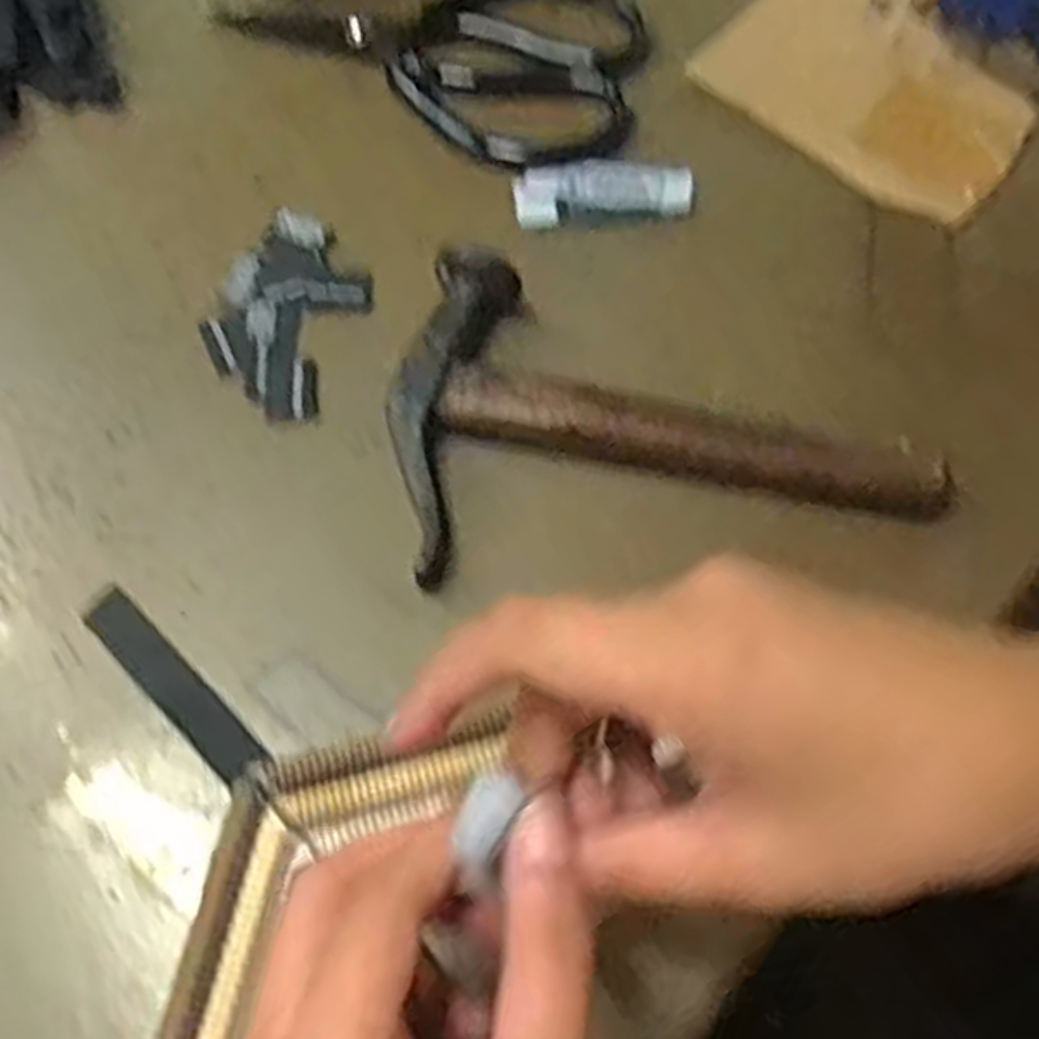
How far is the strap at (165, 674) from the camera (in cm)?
37.9
